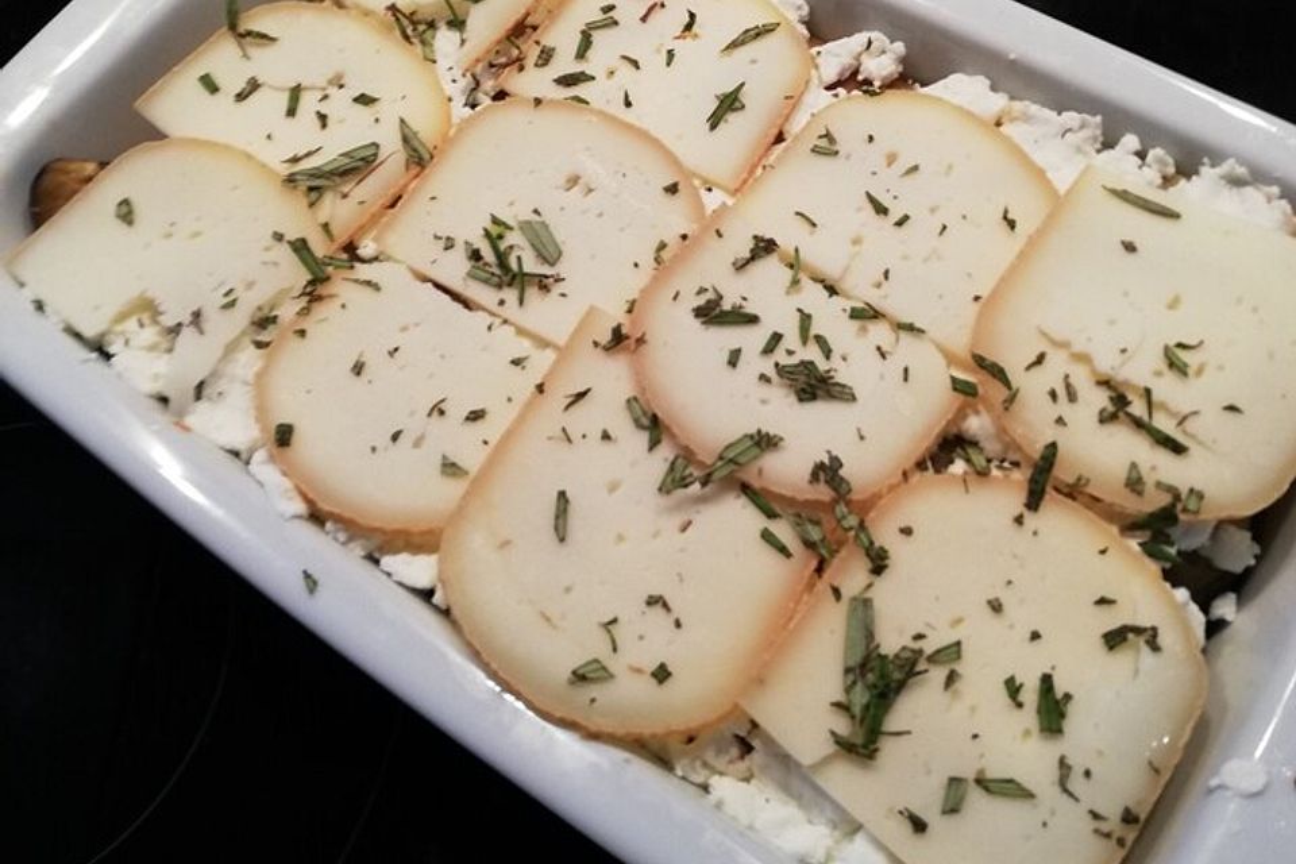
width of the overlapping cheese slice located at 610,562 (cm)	7.8
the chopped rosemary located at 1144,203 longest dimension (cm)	1.9
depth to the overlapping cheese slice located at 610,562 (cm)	44.6
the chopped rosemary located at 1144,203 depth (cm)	46.0
